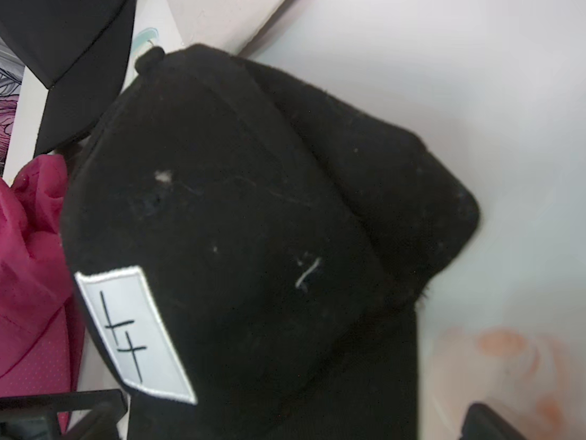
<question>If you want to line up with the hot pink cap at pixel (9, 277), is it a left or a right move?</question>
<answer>left</answer>
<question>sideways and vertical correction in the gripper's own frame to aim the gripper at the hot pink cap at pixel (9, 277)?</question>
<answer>left 7.6 inches and down 2.2 inches</answer>
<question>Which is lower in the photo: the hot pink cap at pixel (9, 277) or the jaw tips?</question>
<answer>the jaw tips</answer>
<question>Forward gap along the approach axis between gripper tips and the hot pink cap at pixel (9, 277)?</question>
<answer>5.3 inches</answer>
